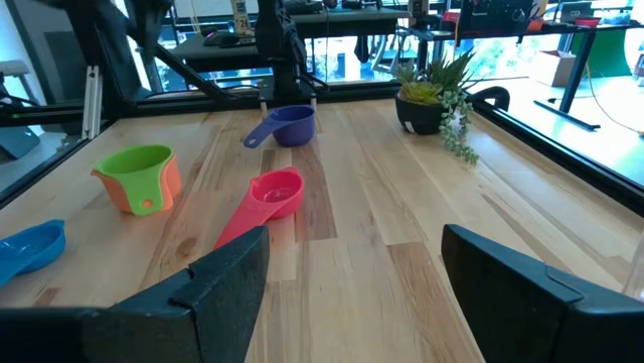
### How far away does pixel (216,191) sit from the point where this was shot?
about 42.0 cm

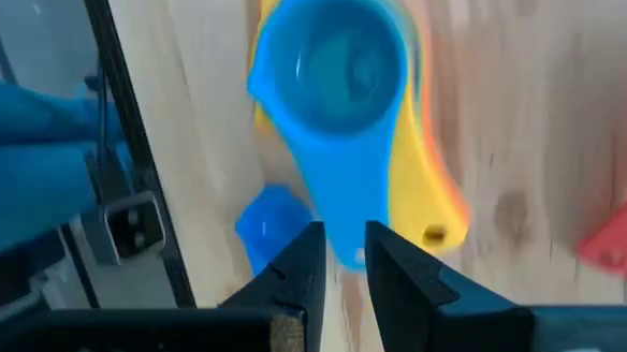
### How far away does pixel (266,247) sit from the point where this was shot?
about 24.4 cm

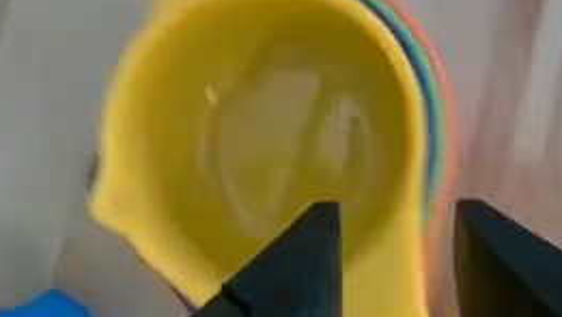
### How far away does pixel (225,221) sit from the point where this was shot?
about 18.7 cm

